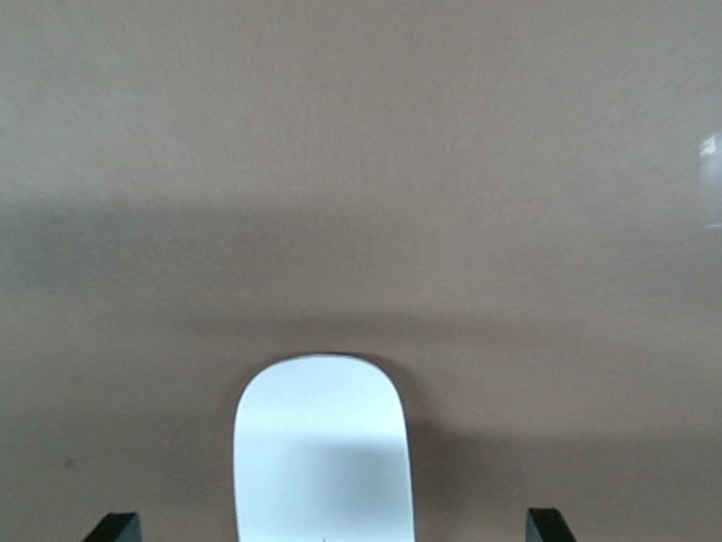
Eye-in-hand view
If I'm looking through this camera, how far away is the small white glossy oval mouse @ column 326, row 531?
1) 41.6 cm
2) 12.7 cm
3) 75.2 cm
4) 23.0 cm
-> 4
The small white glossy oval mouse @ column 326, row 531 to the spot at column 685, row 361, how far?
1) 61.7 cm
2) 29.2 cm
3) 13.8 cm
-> 3
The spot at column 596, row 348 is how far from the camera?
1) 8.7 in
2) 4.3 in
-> 1
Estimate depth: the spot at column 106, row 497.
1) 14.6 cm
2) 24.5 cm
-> 2
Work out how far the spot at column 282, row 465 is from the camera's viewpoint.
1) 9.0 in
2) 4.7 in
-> 1
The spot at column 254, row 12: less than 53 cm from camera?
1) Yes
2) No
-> 1
